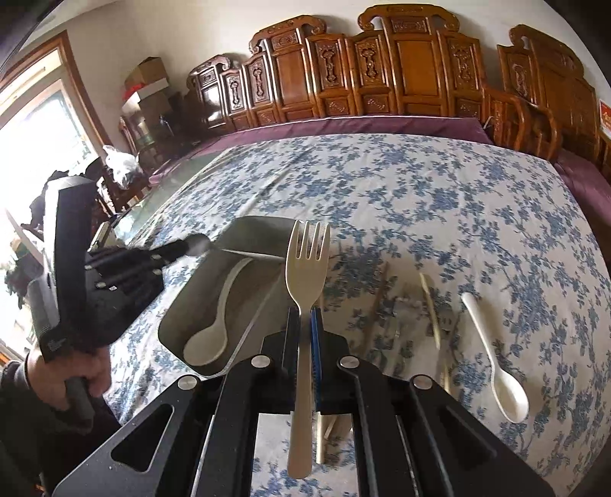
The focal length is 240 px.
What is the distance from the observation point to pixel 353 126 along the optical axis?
0.927 meters

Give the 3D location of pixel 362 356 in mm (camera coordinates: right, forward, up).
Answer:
(57, 212, -96)

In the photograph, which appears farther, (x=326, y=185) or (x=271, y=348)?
(x=326, y=185)

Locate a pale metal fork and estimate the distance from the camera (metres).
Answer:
(306, 268), 0.151 metres

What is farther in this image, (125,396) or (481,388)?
(125,396)

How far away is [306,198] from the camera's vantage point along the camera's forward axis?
41.4 cm

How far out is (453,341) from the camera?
0.624 feet

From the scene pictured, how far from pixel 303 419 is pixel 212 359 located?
197 millimetres

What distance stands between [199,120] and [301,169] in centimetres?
165.8

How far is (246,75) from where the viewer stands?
3.840 feet

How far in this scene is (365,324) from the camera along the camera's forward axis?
23.4 centimetres

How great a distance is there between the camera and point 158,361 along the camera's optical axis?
26.1 centimetres

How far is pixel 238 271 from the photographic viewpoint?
0.313 meters

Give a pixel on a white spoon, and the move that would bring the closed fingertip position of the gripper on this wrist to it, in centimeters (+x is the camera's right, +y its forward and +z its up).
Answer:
(214,325), offset (-11.1, 13.7, -4.6)

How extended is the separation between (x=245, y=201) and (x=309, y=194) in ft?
0.466

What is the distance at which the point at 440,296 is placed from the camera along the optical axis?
227 millimetres

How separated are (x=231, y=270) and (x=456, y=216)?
33.9 cm

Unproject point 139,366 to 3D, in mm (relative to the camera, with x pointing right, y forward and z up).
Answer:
(-247, 260, -161)

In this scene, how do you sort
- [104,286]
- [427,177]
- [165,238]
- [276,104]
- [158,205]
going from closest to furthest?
1. [104,286]
2. [427,177]
3. [165,238]
4. [158,205]
5. [276,104]

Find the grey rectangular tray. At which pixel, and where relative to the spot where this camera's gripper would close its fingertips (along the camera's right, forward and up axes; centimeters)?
(180, 302), offset (-15.5, 13.0, -1.8)
